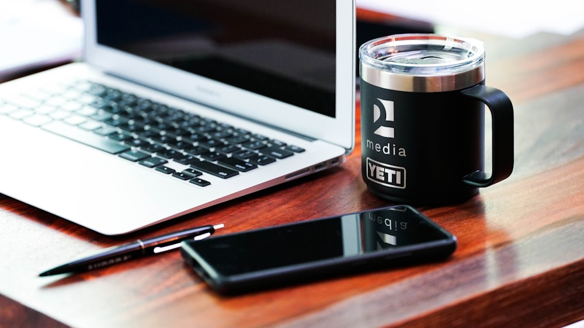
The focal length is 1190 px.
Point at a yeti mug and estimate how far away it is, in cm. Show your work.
Location: (430, 119)
Edge pixels: (407, 35), (452, 202)
Size in the image = sqrt((452 - 407)**2 + (202 - 35)**2) = 173 px
True size ~ 11.1 cm
Distance = focal length * true size / size in the image = 1190 * 11.1 / 173 = 76.4 cm
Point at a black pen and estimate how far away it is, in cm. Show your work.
Location: (133, 250)
Edge pixels: (40, 276), (222, 225)
Size in the image = sqrt((222 - 40)**2 + (276 - 225)**2) = 189 px
True size ~ 11.2 cm
Distance = focal length * true size / size in the image = 1190 * 11.2 / 189 = 70.5 cm
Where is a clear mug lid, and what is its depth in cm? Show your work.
Location: (423, 60)
Edge pixels: (360, 59), (483, 63)
Size in the image = sqrt((483 - 360)**2 + (63 - 59)**2) = 123 px
True size ~ 7.9 cm
Distance = focal length * true size / size in the image = 1190 * 7.9 / 123 = 76.4 cm
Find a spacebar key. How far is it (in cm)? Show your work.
Location: (84, 137)
Edge pixels: (45, 124), (126, 150)
Size in the image = sqrt((126 - 45)**2 + (150 - 124)**2) = 85 px
True size ~ 6.3 cm
Distance = focal length * true size / size in the image = 1190 * 6.3 / 85 = 88.2 cm
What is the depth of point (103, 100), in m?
0.988
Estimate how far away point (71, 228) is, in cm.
75.4
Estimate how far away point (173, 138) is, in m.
0.880
